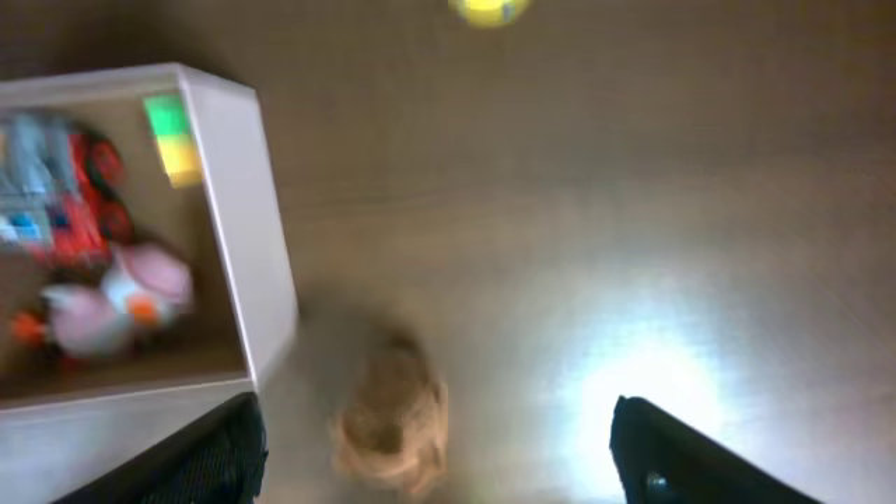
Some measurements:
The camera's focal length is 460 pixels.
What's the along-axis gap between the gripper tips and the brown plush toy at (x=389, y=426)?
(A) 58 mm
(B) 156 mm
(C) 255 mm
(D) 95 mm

B

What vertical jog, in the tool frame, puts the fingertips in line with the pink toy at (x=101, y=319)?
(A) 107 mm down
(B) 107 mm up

A

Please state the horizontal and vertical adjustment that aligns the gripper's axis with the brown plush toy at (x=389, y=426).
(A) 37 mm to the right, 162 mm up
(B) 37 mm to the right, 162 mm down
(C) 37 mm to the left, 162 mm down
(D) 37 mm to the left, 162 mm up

C

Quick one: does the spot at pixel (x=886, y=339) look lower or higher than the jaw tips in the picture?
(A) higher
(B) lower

A

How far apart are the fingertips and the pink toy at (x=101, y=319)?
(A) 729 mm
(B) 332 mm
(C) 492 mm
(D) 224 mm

B

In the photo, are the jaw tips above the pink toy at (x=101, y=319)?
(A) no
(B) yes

A

